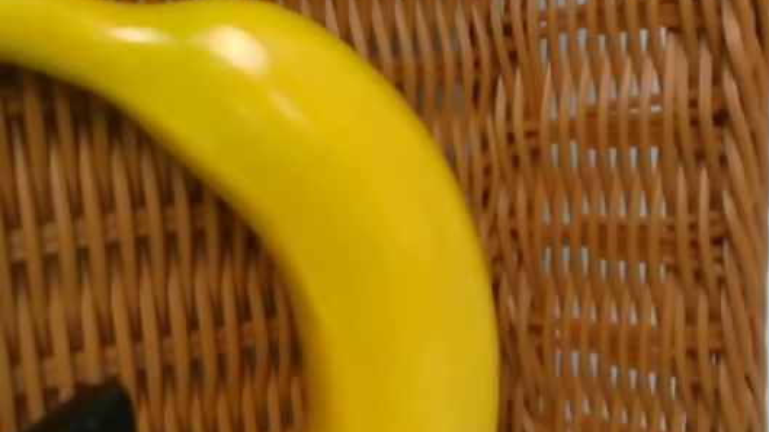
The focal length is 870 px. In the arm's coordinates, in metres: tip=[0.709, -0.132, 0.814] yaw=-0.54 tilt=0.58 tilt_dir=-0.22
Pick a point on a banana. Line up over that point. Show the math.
Banana: at (364, 256)
Spot straight below the gripper: (384, 318)
Gap right in the picture ≈ -0.003 m
Gap up in the picture ≈ 0.010 m
Picture right, in the arm's axes = (cos(yaw), sin(yaw)) = (cos(-0.54), sin(-0.54)) = (0.858, -0.514)
Picture up, in the arm's axes = (-sin(yaw), cos(yaw)) = (0.514, 0.858)
Move = gap right × picture right + gap up × picture up = -0.003 × (0.858, -0.514) + 0.010 × (0.514, 0.858) = (0.003, 0.010) m
Goal = tip + move = (0.709, -0.132) + (0.003, 0.010) = (0.712, -0.122) m
Distance to move = √(0.003² + 0.010²) = 0.010 m
Lined up to begin with (within 0.02 m)? 0.010 < 0.02, so yes
